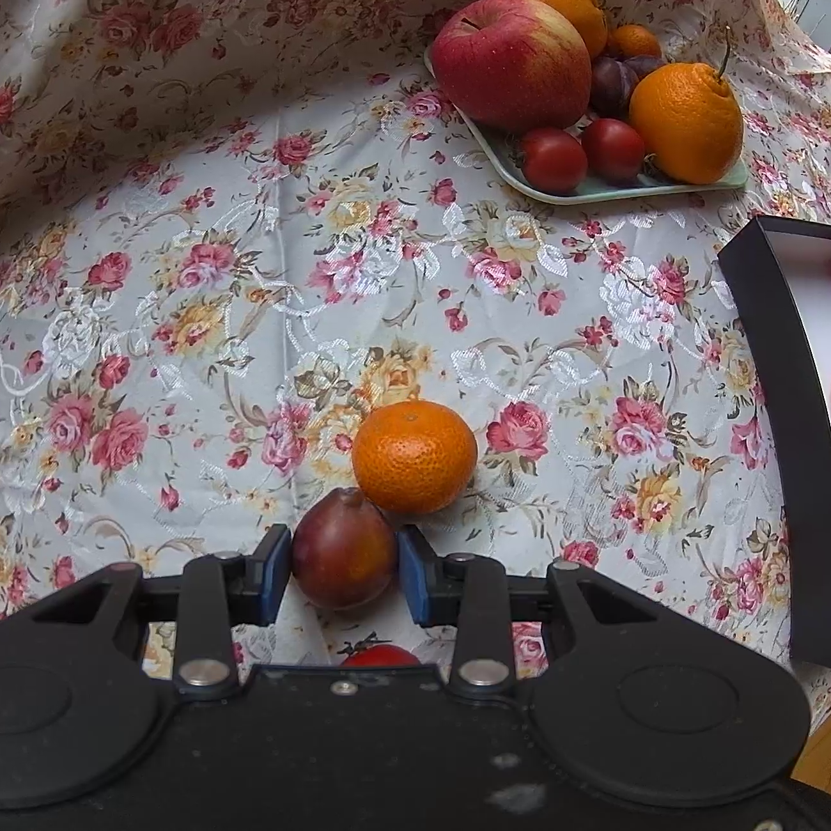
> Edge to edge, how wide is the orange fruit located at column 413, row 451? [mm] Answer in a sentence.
A gripper closing on the orange fruit located at column 413, row 451 needs an opening of about 40 mm.
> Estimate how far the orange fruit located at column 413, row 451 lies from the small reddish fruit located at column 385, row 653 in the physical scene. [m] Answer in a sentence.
A straight line from the small reddish fruit located at column 385, row 653 to the orange fruit located at column 413, row 451 would be 0.064 m long.
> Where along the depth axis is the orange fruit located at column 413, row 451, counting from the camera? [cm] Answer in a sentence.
The z-distance from the camera to the orange fruit located at column 413, row 451 is 14.2 cm.
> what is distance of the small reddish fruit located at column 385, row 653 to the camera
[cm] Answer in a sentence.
The camera is separated from the small reddish fruit located at column 385, row 653 by 13.5 cm.
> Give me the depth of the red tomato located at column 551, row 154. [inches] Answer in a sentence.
Relative to the camera, the red tomato located at column 551, row 154 sits at a depth of 6.8 in.
